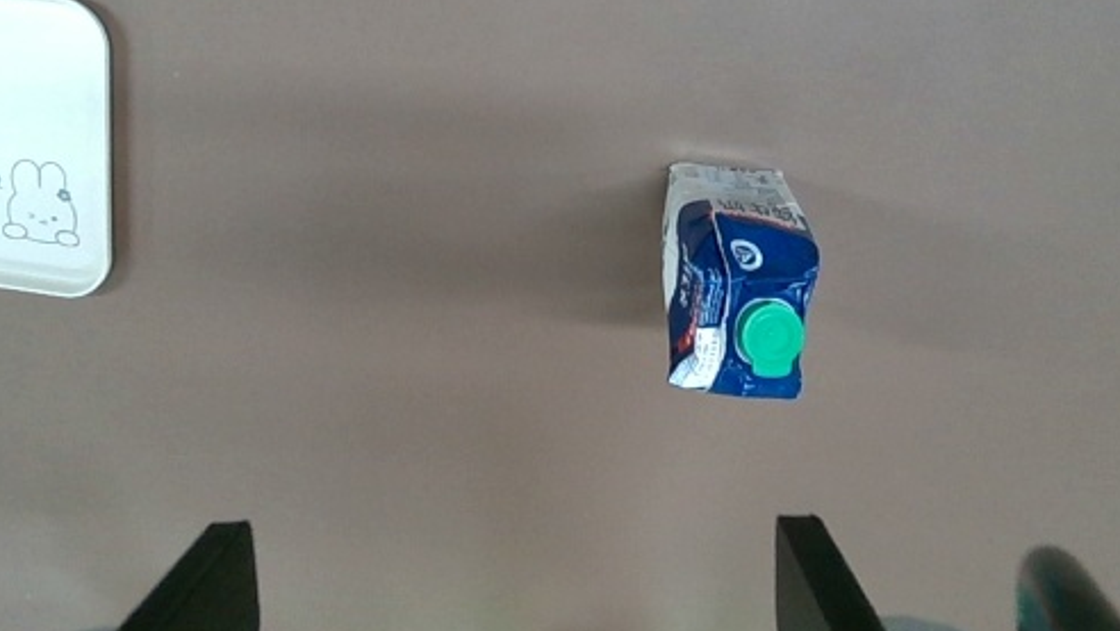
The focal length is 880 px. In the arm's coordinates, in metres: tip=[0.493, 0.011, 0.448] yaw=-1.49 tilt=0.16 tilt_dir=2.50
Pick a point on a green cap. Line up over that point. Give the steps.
Green cap: pixel (768, 326)
Where the gripper would land: (622, 141)
Error right in the picture ≈ 0.077 m
Error up in the picture ≈ -0.056 m
Picture right, in the arm's axes = (cos(yaw), sin(yaw)) = (cos(-1.49), sin(-1.49)) = (0.081, -0.997)
Picture up, in the arm's axes = (-sin(yaw), cos(yaw)) = (0.997, 0.081)
Move = error right * picture right + error up * picture up = 0.077 * (0.081, -0.997) + (-0.056) * (0.997, 0.081) = (-0.050, -0.081) m
New position = tip + move = (0.493, 0.011) + (-0.050, -0.081) = (0.443, -0.070) m
Length of the move = sqrt((-0.050)^2 + (-0.081)^2) = 0.095 m
Already lined up (within 0.02 m)? 0.095 >= 0.02, so no
